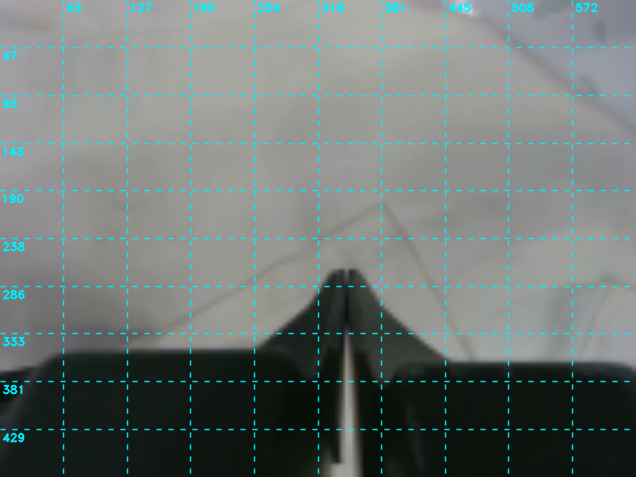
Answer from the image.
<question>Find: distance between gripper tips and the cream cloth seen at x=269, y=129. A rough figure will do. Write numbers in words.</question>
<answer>eight centimetres</answer>
